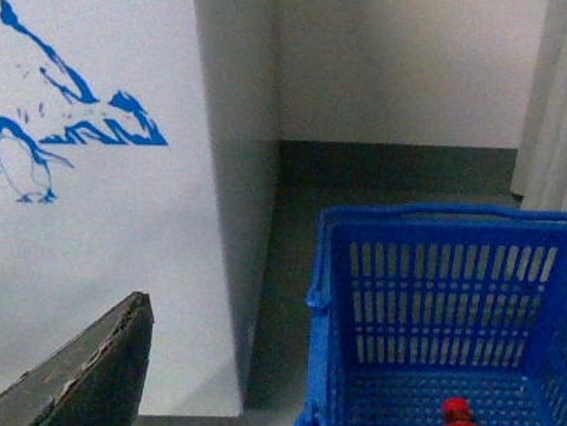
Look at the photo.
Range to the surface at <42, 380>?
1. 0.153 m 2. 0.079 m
2. 0.079 m
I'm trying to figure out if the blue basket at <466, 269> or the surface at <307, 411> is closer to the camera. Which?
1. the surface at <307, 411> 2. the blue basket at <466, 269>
1. the surface at <307, 411>
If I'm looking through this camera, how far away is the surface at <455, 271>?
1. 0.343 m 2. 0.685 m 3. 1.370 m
2. 0.685 m
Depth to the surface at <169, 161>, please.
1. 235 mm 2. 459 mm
2. 459 mm
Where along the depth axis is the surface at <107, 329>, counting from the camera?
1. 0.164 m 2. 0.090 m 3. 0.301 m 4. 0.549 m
2. 0.090 m
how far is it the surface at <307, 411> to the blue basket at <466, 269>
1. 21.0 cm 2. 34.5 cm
2. 34.5 cm
